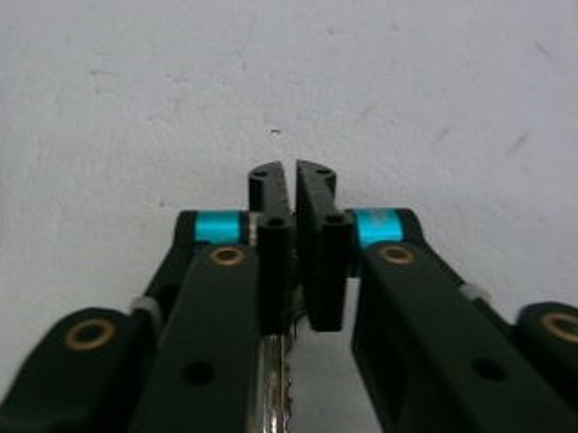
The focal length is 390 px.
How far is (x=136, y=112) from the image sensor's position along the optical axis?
5.83 inches

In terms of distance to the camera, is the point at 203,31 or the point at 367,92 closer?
the point at 367,92

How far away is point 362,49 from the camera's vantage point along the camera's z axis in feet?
0.498

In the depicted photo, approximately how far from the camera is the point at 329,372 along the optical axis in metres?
0.106

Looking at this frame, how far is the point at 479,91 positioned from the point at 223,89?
0.299ft

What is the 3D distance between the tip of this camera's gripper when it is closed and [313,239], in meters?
0.026

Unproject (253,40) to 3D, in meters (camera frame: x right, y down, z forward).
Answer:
(-0.015, -0.072, 0.159)

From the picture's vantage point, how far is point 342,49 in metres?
0.153

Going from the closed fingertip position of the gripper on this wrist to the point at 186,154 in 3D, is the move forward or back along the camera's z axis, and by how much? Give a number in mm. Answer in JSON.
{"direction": "forward", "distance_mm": 25}

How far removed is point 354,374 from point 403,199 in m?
0.054

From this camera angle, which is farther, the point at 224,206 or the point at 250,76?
the point at 250,76

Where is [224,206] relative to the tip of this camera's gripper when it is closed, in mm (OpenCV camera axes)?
(-21, -10, 16)

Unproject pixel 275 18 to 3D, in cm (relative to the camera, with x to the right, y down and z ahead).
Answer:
(-0.6, -8.2, 16.3)

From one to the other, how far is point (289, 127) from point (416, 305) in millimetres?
92

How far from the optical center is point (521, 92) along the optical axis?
0.454 ft

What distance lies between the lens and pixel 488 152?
5.11 inches

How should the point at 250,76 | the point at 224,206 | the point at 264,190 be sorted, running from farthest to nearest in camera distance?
the point at 250,76
the point at 224,206
the point at 264,190

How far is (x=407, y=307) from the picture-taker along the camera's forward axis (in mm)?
62

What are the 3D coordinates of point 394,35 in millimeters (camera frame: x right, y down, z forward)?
(40, -70, 154)

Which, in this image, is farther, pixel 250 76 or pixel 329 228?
pixel 250 76

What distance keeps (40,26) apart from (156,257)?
0.137m

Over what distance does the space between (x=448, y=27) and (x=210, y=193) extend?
11.0cm

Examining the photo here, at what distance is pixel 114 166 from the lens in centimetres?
13.8

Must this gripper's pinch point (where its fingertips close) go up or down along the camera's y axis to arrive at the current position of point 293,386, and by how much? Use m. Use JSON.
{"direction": "down", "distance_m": 0.039}

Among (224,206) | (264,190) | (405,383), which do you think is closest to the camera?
(405,383)

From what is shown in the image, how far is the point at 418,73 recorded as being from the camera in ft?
0.476

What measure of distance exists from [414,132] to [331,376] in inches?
3.24
